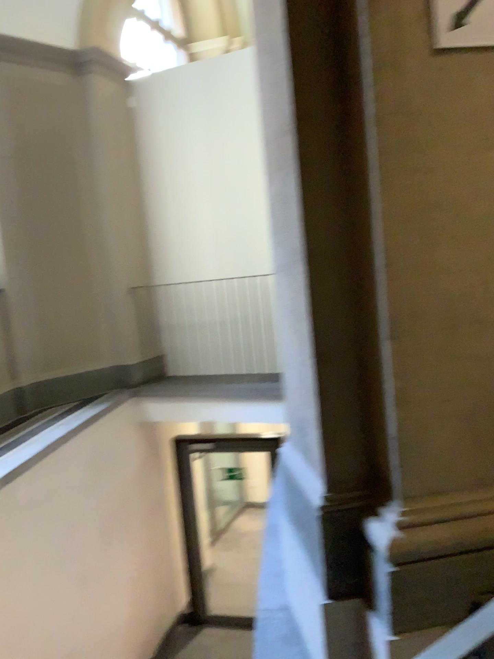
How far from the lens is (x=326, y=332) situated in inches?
70.5

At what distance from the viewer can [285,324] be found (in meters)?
2.05

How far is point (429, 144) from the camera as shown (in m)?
1.61

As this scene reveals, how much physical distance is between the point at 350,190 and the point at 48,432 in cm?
310

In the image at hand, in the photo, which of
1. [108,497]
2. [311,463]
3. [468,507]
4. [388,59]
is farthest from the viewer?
[108,497]

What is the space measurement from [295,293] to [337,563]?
35.8 inches

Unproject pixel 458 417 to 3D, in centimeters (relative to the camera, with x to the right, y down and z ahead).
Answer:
(65, 28, 170)

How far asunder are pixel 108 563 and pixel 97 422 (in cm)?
127

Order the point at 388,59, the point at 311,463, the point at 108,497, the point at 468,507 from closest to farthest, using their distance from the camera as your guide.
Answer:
the point at 388,59 → the point at 468,507 → the point at 311,463 → the point at 108,497

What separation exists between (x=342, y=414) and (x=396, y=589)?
54 centimetres

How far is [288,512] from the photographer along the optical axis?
2.11 meters

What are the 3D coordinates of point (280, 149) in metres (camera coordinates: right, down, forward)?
(0.11, -0.59, 1.84)

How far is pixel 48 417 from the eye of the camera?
451cm

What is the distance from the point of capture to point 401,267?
5.36 feet

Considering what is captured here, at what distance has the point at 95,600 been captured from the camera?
4.49 metres

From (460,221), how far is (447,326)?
32 cm

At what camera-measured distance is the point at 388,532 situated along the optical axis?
1634mm

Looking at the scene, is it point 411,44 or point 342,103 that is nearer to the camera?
point 411,44

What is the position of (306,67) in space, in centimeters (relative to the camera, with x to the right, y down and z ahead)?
(18, -81, 172)

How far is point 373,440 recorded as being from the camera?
180 centimetres

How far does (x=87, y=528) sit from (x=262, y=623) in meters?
2.37

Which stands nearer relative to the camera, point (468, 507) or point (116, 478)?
point (468, 507)
